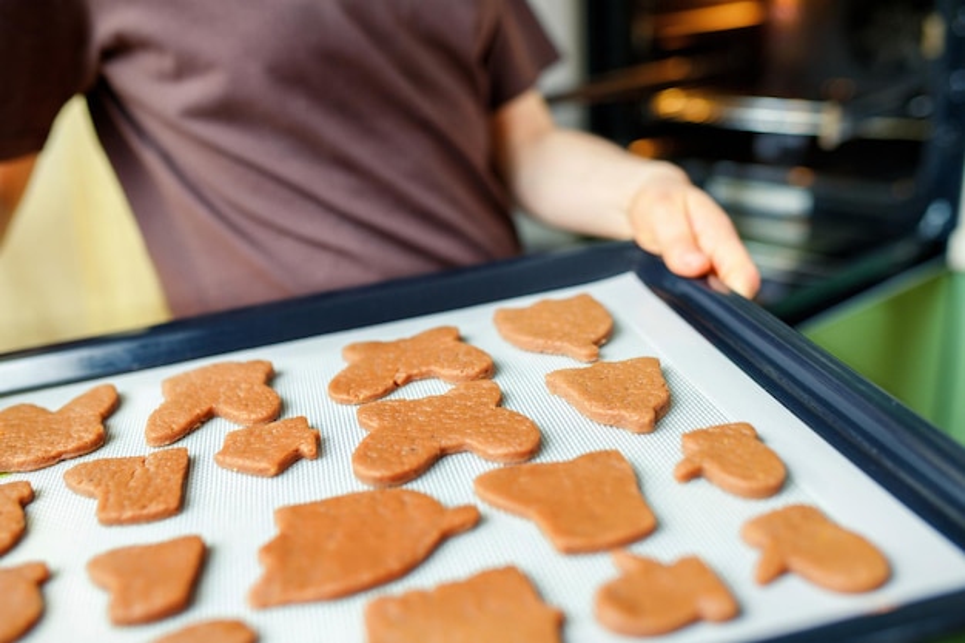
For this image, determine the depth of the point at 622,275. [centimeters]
65.4 cm
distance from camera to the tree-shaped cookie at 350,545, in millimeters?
475 mm
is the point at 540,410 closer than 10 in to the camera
nope
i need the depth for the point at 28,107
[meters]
0.647 m
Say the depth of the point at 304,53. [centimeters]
66.8 cm
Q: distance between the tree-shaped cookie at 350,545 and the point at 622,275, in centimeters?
23.8 cm
